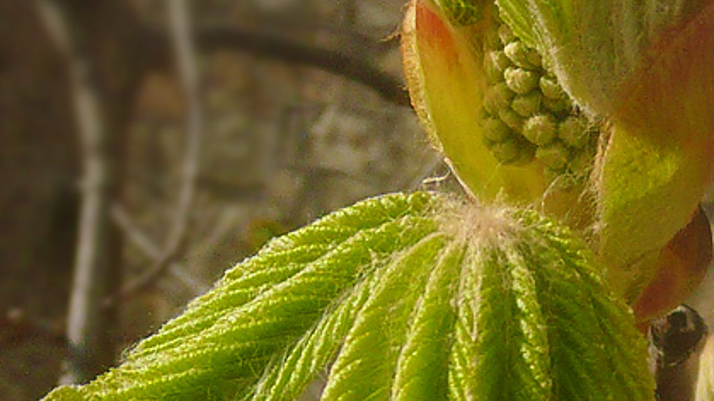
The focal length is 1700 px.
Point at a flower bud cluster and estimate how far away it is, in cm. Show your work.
Position in the image: (534, 115)
Endpoints: (491, 46), (578, 185)
Size in the image = √((578 − 491)² + (185 − 46)²) = 164 px
Actual size ≈ 1.3 cm
Depth = focal length × actual size / size in the image = 1700 × 1.3 / 164 = 13.5 cm
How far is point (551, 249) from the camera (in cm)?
13.3
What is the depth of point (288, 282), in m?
0.135
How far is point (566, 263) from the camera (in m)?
0.133
